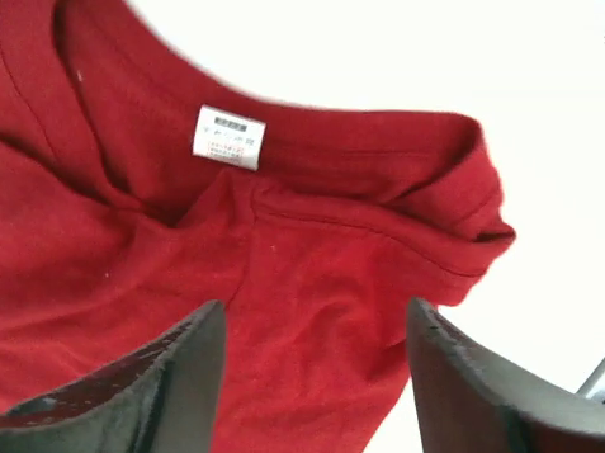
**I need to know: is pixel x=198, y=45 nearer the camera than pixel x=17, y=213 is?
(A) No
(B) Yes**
B

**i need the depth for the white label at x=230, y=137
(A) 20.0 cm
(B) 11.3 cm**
A

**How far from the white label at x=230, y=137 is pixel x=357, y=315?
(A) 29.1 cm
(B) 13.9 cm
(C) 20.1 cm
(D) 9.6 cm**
D

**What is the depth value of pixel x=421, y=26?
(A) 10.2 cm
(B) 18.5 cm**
B

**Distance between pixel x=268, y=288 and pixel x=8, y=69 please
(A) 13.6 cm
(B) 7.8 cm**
A

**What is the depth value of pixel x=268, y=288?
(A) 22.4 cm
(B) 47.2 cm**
A

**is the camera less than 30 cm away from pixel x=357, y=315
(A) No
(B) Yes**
B

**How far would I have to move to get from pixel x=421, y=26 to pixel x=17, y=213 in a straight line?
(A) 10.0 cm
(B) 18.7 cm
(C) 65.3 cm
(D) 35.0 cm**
B

